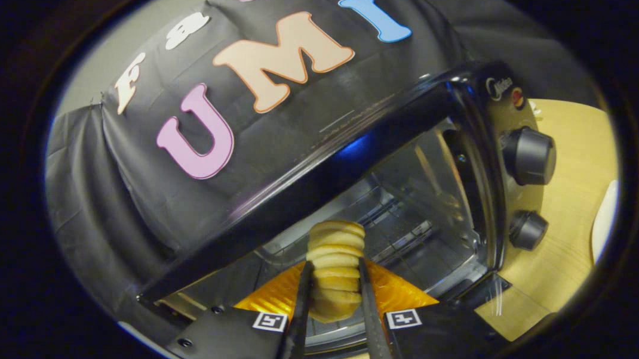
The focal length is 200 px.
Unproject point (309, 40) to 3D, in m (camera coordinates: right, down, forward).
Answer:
(-0.044, -0.470, 0.433)

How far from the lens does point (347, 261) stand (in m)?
0.124

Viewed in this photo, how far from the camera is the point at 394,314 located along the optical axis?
5.9 cm

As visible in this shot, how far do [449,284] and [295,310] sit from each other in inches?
5.58

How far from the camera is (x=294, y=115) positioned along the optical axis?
1.691ft

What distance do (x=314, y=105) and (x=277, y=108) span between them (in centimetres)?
10.2

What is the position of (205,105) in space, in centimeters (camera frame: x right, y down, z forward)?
(-36.0, -26.4, 49.4)

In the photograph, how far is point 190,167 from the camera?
562 mm

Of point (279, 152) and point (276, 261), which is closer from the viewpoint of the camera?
point (276, 261)

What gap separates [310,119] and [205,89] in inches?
14.58

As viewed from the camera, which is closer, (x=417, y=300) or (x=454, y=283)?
(x=417, y=300)

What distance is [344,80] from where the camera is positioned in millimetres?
484

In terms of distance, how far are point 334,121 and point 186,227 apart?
70.7 cm

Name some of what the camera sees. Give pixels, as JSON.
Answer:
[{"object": "lowered glass door", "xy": [487, 297]}, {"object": "black toaster oven", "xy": [368, 154]}]

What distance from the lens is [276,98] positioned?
0.493 m

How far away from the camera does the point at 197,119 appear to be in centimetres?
51.1

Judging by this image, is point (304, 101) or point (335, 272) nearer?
point (335, 272)

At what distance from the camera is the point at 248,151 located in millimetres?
549
